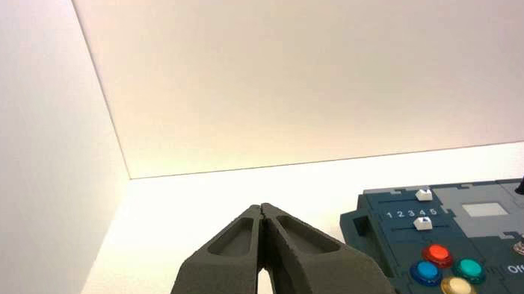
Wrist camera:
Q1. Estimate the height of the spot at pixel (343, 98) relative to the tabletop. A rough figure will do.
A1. Around 6 in

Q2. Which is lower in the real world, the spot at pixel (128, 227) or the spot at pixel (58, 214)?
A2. The spot at pixel (128, 227)

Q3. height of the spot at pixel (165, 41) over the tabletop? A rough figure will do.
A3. Around 11 in

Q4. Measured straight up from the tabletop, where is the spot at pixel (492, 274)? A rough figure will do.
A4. Around 3 in

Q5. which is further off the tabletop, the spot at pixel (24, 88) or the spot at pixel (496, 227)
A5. The spot at pixel (24, 88)

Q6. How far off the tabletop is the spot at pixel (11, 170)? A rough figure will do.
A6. Around 9 in

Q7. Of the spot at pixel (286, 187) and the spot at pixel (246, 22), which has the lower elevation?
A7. The spot at pixel (286, 187)

